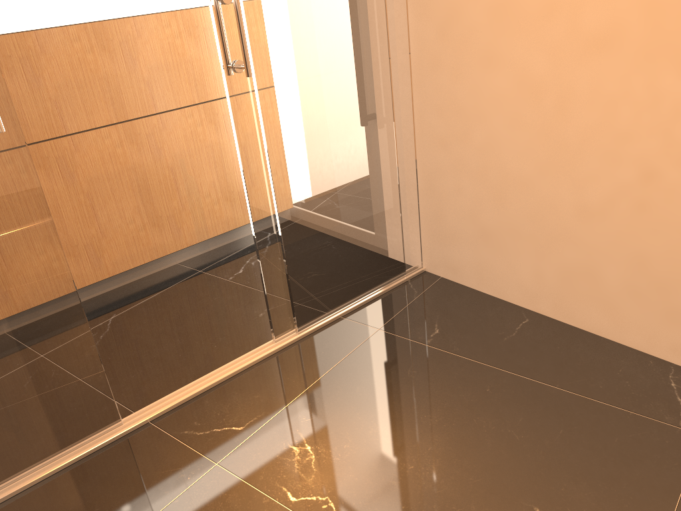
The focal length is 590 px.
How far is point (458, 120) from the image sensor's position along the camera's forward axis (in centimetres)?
271

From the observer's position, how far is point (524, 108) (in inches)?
95.6

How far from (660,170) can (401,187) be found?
3.97 ft

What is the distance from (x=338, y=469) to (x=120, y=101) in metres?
2.28

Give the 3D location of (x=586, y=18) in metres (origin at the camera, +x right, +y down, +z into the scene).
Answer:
(0.88, -0.85, 2.11)

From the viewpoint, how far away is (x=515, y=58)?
238cm

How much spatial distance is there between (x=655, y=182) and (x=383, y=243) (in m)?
1.28

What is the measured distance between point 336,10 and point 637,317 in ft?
5.75

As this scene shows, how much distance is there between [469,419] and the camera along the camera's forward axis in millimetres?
2173

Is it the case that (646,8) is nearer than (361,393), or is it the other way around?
(646,8)

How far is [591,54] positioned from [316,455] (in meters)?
1.75

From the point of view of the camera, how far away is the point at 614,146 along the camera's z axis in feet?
7.21

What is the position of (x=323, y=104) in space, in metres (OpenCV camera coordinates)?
(-0.07, -0.65, 2.53)

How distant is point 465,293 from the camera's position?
300cm

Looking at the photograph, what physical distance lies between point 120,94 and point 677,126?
264cm

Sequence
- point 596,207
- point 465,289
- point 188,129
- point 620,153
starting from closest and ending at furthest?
point 620,153 → point 596,207 → point 465,289 → point 188,129

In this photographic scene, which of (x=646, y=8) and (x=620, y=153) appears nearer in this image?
(x=646, y=8)

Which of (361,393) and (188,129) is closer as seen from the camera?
(361,393)

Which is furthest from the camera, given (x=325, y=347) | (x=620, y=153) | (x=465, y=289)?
(x=465, y=289)

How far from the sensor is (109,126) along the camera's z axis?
10.4 feet

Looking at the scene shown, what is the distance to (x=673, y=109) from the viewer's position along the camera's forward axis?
2.00 metres

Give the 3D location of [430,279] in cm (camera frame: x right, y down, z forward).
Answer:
(48, 13, 317)

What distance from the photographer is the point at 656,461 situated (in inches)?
74.9
